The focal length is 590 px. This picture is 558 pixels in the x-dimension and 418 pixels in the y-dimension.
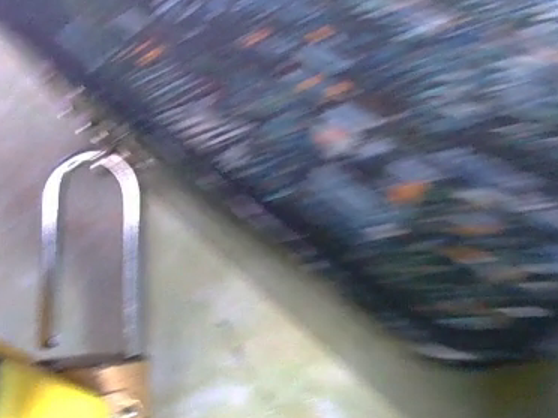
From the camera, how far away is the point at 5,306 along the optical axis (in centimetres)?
22.5

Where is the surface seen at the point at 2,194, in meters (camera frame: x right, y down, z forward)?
(-0.122, -0.006, 0.271)

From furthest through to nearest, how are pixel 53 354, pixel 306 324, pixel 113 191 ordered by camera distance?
pixel 113 191 > pixel 53 354 > pixel 306 324

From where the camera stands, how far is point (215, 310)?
187mm

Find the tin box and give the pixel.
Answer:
[477,114]

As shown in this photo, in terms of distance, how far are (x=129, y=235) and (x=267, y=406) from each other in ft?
0.307

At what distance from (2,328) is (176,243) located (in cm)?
7.2

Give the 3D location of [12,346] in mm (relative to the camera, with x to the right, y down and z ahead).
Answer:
(-94, 49, 211)

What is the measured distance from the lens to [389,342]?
15.7cm

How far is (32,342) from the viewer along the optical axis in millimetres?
209

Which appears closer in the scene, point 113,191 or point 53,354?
point 53,354

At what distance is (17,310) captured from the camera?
0.222 meters

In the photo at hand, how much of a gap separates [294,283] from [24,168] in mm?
159

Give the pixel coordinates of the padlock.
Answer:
[126,391]

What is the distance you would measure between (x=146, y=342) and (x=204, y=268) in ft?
0.100

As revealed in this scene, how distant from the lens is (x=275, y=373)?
0.541ft

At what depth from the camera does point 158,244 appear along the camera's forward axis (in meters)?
0.215

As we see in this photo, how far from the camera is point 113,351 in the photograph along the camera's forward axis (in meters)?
0.192

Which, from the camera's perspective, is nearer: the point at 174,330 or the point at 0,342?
the point at 174,330
